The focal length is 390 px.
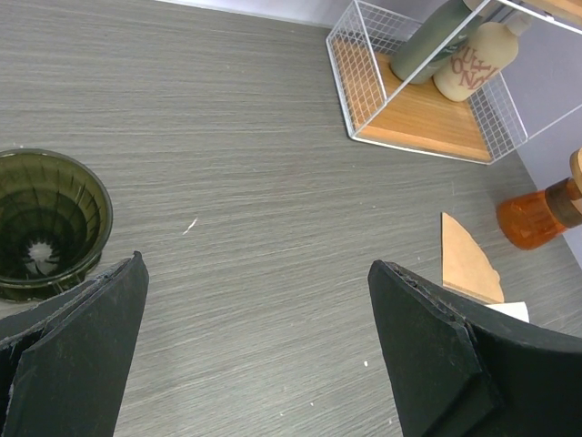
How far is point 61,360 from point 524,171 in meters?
0.848

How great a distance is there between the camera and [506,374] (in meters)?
0.069

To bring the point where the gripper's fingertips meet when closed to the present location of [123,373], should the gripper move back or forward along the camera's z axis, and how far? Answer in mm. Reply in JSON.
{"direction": "back", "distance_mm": 29}

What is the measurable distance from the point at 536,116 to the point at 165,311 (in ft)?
2.544

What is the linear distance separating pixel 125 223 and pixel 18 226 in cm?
9.0

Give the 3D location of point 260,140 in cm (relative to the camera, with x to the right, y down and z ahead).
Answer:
(-3.9, -9.8, 49.6)

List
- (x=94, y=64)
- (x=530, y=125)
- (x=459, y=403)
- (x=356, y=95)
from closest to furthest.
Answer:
1. (x=459, y=403)
2. (x=94, y=64)
3. (x=356, y=95)
4. (x=530, y=125)

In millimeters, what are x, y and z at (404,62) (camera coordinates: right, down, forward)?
(184, -255, 652)

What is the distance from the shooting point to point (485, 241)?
0.621 m

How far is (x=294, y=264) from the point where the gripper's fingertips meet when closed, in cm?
29.7

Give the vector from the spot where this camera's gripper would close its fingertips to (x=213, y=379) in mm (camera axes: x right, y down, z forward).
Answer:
(-59, 127, 204)

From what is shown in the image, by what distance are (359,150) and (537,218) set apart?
0.971 ft

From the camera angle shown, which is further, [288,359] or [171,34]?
[171,34]

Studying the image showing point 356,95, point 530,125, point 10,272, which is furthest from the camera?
point 530,125

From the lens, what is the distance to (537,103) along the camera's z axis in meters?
0.772

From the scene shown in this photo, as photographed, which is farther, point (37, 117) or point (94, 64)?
point (94, 64)

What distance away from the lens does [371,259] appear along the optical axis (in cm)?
49.9

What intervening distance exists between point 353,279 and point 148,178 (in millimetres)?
260

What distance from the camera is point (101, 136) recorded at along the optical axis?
15.70 inches

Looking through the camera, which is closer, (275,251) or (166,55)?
(275,251)

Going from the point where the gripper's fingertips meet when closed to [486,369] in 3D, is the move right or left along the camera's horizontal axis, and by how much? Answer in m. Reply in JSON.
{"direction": "right", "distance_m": 0.049}

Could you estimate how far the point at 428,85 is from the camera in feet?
2.337

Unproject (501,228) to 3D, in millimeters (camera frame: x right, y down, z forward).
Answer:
(340, 15, 655)

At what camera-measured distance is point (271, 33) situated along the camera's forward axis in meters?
0.594

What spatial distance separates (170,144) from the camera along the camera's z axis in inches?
17.03

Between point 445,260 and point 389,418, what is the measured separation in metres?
0.235

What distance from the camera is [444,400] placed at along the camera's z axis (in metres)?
0.092
